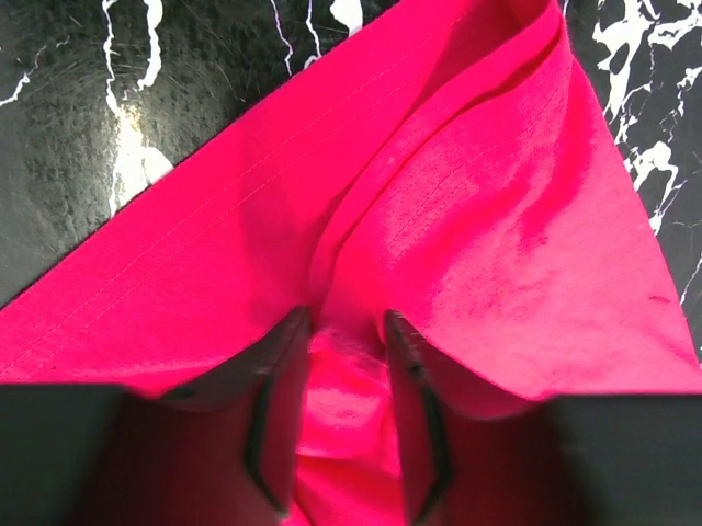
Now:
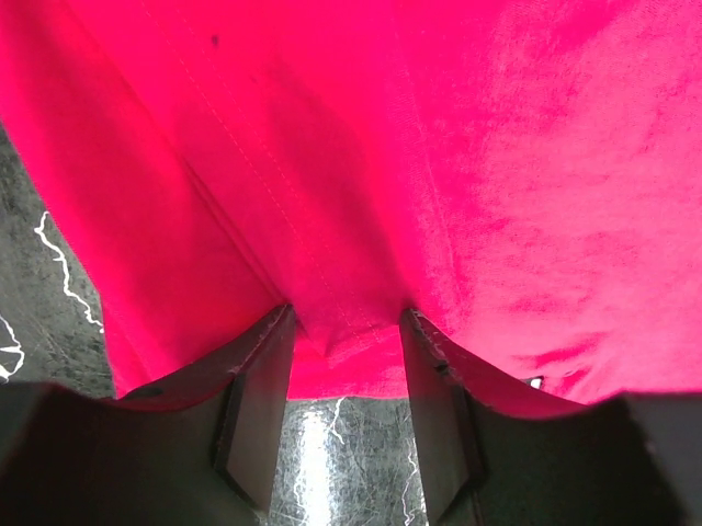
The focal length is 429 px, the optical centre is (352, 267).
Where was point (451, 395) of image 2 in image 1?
on the gripper
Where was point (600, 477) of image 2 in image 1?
on the gripper
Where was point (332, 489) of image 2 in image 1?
out of view
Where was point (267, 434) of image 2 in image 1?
on the gripper
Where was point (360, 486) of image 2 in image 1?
out of view
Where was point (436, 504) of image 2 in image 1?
on the gripper
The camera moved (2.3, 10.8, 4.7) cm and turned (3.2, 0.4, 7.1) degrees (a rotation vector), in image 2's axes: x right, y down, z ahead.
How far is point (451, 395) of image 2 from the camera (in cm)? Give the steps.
Match in image 1: it moves with the camera, so can't triangulate
Depth ≈ 8.6 cm
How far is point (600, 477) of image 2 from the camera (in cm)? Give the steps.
Match in image 1: it moves with the camera, so can't triangulate
Depth ≈ 4.2 cm
